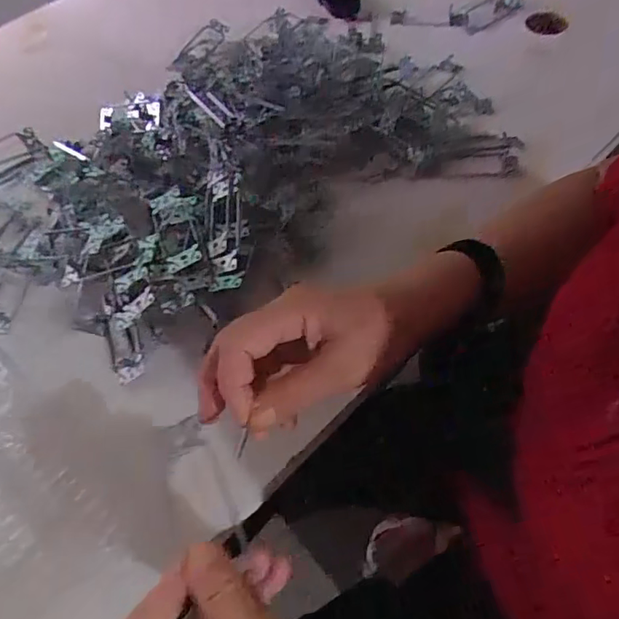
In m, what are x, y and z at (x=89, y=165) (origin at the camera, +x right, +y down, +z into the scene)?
(-0.246, -0.162, 0.605)

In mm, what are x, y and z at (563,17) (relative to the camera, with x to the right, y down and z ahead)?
(348, -400, 720)

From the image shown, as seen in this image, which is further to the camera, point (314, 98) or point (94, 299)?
point (314, 98)

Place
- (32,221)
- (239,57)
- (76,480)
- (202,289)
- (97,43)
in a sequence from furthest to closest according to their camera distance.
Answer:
(97,43)
(239,57)
(32,221)
(202,289)
(76,480)

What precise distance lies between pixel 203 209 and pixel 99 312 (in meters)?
0.14

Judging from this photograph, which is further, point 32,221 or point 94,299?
point 32,221

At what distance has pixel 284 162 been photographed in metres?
0.59

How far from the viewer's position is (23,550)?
42.5 cm

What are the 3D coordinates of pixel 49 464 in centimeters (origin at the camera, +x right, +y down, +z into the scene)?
(-22.0, 13.2, 46.1)

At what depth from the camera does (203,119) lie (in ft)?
2.20

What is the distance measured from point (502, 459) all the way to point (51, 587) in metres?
0.36

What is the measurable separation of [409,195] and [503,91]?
0.21 meters

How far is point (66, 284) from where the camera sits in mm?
540

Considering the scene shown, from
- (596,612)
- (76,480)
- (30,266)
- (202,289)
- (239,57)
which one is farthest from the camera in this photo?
(239,57)

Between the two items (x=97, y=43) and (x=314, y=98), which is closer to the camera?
(x=314, y=98)

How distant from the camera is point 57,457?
1.525 ft

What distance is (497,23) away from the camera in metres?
0.74

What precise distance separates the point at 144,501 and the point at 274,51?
23.17 inches

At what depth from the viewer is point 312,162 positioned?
590 millimetres

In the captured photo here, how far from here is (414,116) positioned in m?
0.62

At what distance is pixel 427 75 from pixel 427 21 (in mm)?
134

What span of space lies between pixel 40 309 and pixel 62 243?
78 mm

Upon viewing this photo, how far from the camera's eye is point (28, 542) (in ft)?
1.40
